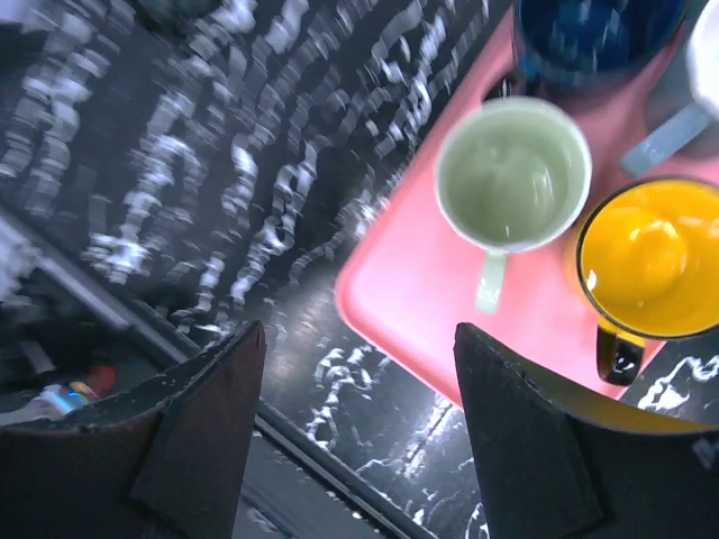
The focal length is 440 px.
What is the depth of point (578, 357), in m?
0.324
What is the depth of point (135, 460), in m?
0.066
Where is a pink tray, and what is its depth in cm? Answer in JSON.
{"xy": [408, 281], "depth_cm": 35.7}
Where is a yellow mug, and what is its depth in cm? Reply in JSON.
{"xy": [643, 255], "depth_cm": 30.6}
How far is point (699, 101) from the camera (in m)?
0.208
